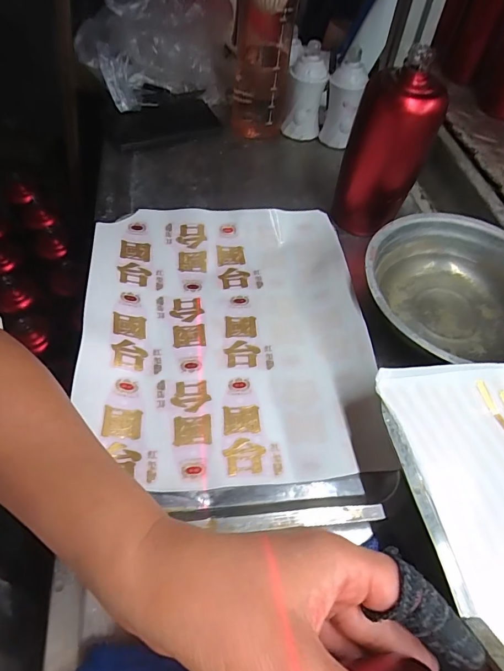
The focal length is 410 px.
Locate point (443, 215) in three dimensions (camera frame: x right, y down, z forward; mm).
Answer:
(211, -132, 447)

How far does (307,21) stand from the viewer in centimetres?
85.2

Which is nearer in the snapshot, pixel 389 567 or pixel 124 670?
pixel 389 567

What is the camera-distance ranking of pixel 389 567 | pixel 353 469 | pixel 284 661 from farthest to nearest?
pixel 353 469
pixel 389 567
pixel 284 661

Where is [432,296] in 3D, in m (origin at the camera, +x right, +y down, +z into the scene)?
(0.197, -0.043, 0.443)

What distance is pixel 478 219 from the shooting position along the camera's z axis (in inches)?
17.56

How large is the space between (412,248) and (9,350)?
410mm

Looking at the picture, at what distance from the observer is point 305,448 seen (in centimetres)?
33.9

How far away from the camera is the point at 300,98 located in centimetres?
58.2

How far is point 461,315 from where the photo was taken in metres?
0.432

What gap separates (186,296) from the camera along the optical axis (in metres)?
0.426

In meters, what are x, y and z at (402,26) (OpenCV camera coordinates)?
(0.181, -0.372, 0.488)

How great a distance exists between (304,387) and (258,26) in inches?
19.72

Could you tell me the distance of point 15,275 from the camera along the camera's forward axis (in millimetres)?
708

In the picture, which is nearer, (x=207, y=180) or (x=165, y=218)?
(x=165, y=218)

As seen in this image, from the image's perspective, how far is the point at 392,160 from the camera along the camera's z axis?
44.3 centimetres

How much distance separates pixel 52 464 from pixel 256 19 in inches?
23.72

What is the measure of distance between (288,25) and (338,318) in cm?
41.2

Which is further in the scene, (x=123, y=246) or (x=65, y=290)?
(x=65, y=290)

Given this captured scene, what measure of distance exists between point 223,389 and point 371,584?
0.710 ft

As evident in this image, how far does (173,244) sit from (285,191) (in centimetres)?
19.2

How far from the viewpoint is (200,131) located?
1.933ft

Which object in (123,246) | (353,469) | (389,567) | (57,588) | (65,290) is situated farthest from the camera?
(65,290)
